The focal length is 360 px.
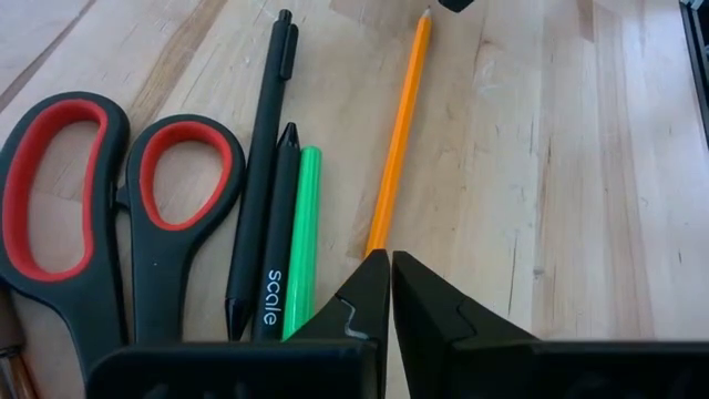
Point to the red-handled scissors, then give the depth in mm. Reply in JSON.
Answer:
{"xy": [111, 211], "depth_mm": 119}

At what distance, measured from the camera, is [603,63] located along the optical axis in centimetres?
25.1

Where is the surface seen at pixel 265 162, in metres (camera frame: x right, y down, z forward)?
(-0.036, -0.016, 0.140)

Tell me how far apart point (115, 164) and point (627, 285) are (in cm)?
24.1

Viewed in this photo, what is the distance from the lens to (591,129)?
221 mm

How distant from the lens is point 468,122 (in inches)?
7.52

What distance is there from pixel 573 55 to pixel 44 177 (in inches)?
11.66

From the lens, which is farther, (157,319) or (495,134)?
(495,134)

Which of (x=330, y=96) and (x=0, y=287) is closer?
(x=0, y=287)

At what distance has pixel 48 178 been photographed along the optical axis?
0.398 ft

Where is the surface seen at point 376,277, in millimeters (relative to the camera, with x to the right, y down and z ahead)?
(4, 18, 85)

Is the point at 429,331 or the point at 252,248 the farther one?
the point at 252,248

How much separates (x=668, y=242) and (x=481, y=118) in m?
0.13

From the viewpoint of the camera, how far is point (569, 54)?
9.51 inches

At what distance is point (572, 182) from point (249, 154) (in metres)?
0.17

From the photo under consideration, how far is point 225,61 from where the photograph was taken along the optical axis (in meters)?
0.16

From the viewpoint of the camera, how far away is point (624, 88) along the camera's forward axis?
0.25 meters

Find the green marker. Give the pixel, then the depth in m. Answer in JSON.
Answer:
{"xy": [299, 256], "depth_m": 0.130}

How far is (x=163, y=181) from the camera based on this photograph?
0.434 feet
